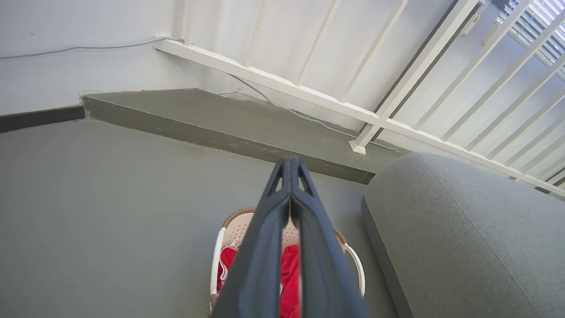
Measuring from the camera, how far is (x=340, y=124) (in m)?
1.10

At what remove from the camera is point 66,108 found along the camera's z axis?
577mm

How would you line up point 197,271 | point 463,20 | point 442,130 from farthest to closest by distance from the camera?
point 442,130 > point 463,20 > point 197,271

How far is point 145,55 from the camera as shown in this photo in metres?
0.64

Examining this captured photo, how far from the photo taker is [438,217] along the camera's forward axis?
473 mm

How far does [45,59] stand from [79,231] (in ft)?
1.35

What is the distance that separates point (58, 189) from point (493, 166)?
71.01 inches

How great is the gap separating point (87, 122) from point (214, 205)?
0.46 metres

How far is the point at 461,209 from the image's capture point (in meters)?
0.45

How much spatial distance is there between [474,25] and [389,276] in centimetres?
97.3

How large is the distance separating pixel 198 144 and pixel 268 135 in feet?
0.82

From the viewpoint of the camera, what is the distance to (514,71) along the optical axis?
805 mm

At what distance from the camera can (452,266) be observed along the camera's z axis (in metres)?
0.41

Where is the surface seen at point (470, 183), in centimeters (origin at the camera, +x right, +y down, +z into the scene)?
(47.0, 7.8, 51.4)

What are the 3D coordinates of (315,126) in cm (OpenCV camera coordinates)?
(16.5, -12.2, 102.1)

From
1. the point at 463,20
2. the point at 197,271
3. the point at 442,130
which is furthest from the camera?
the point at 442,130

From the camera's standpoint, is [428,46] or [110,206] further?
[428,46]

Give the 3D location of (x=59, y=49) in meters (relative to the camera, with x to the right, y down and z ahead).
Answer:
(-0.527, -0.245, 0.480)

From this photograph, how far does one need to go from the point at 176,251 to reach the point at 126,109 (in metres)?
0.45

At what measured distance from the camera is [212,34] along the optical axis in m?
0.76

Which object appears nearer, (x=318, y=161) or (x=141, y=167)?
(x=141, y=167)

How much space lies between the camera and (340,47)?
2.981 ft

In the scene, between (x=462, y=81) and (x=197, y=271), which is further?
(x=462, y=81)
